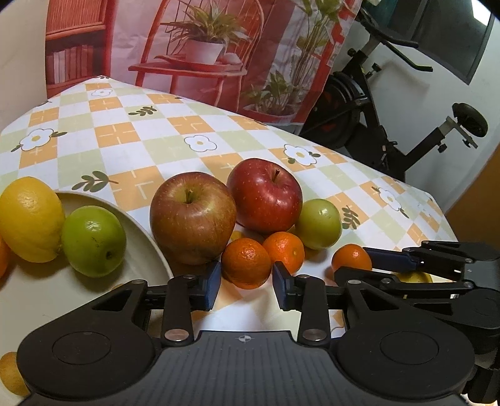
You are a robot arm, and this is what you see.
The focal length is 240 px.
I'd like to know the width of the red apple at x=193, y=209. 6.1cm
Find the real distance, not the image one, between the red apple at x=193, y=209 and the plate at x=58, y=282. 12.3cm
